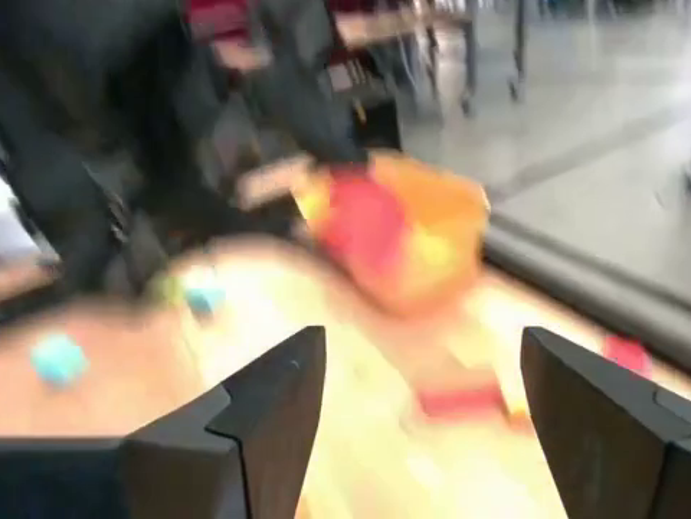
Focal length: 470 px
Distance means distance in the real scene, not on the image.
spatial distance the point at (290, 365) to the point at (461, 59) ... 4.28 m
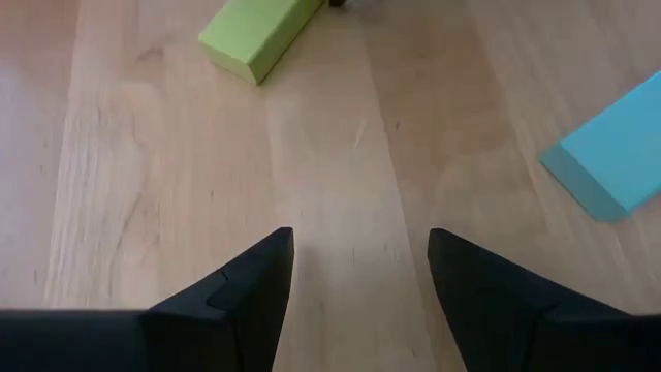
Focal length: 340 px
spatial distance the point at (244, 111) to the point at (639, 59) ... 0.16 m
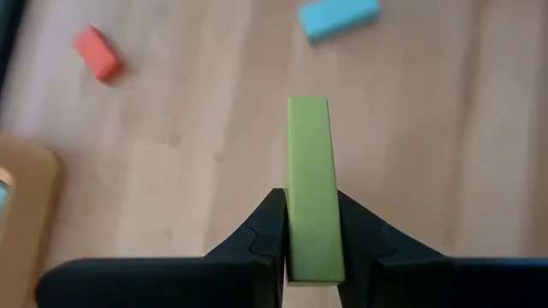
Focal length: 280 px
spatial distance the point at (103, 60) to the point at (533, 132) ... 0.38 m
